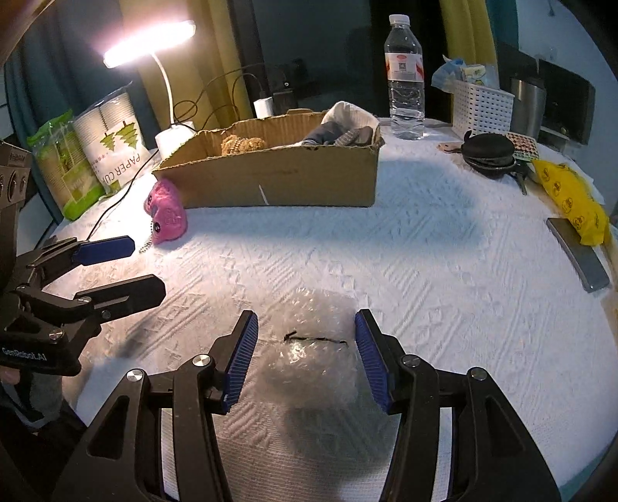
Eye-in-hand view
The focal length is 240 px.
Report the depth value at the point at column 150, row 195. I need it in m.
0.23 m

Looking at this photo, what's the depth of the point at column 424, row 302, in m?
0.14 m

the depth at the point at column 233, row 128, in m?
0.31 m

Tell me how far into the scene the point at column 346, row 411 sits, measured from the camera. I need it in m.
0.11 m

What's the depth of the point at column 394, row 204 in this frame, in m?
0.22 m

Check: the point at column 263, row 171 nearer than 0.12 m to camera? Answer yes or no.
no

